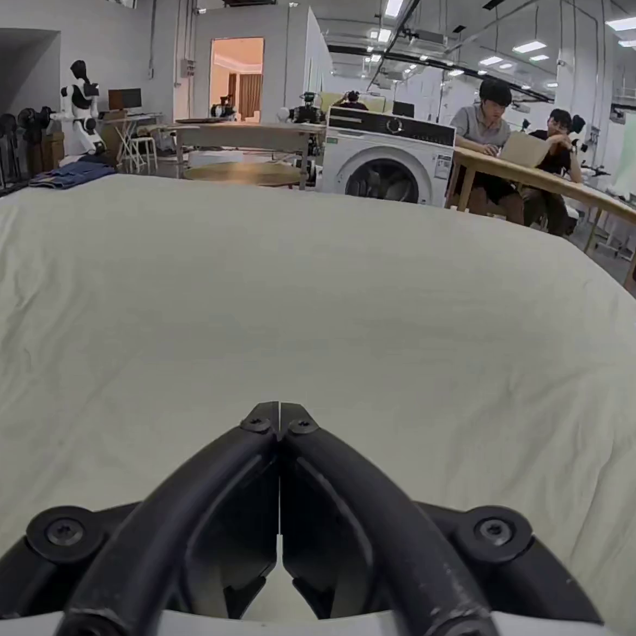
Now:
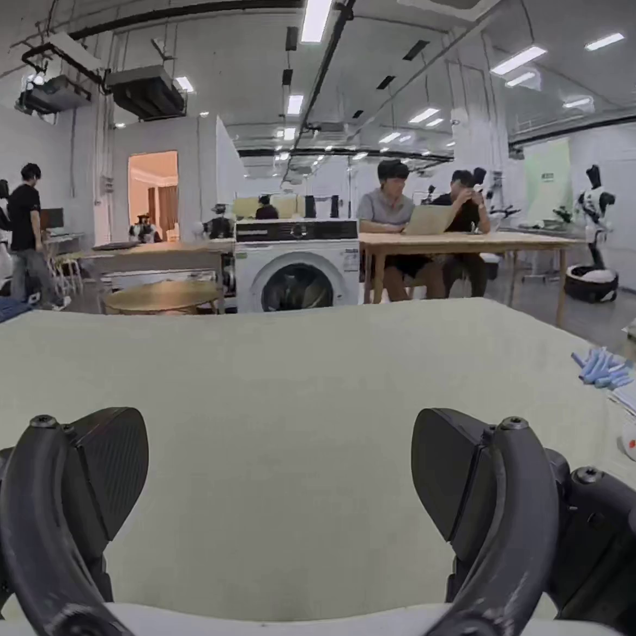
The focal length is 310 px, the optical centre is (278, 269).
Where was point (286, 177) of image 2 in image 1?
[375, 80]
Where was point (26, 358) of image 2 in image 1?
[107, 213]
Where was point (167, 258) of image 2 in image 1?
[252, 135]
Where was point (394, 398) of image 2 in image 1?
[481, 297]
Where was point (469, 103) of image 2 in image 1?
[578, 47]
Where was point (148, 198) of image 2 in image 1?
[229, 84]
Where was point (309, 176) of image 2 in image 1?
[399, 83]
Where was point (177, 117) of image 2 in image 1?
[266, 5]
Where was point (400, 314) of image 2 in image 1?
[486, 228]
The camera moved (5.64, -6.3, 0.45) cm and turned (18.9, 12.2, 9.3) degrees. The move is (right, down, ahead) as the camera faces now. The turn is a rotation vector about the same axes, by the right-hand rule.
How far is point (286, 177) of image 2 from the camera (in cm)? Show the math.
Match in image 1: (375, 80)
Lens distortion: too large to triangulate
Depth ≈ 825.6 cm
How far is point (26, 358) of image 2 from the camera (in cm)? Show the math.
Match in image 1: (107, 213)
Lens distortion: too large to triangulate
Depth ≈ 55.3 cm
